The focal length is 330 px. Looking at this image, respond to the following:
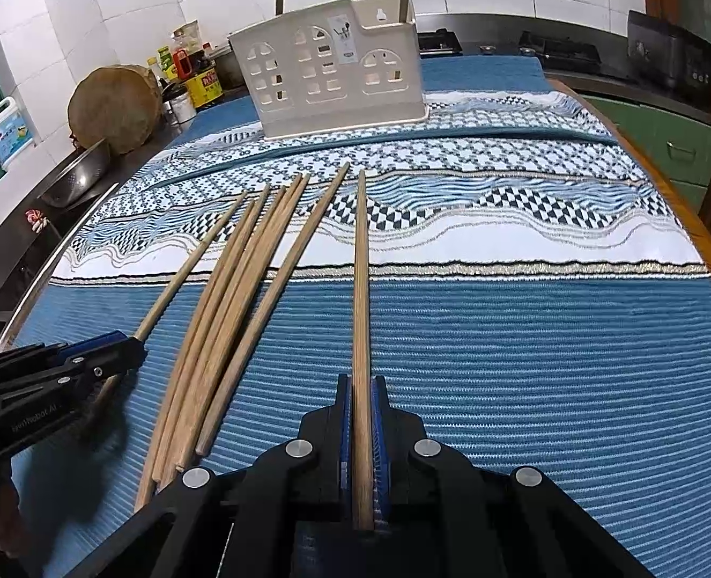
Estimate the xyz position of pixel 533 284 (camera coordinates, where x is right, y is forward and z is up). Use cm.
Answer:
(9.1, 15.1, 0.3)

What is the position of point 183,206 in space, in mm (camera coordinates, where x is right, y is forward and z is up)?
(-178, 302, 86)

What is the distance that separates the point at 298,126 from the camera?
33.6 cm

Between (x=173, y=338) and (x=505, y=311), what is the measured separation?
0.189 meters

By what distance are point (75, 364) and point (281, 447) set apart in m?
0.133

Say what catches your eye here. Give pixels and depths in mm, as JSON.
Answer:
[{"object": "blue patterned cloth", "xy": [546, 366], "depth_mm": 122}, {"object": "white holder", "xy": [331, 71], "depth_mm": 277}]

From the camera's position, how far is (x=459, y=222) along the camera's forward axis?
0.625 feet

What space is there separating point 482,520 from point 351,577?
70 mm

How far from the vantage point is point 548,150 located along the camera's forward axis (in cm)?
23.1

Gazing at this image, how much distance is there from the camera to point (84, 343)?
143mm

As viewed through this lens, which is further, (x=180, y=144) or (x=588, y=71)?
(x=588, y=71)

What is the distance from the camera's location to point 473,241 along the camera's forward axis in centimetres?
17.9

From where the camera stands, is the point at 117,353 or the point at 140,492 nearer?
the point at 140,492

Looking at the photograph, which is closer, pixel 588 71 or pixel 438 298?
pixel 438 298

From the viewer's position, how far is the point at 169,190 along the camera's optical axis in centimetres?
33.5

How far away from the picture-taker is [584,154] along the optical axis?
222 millimetres

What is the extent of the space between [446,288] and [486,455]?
8.4cm

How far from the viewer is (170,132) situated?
74.0 cm
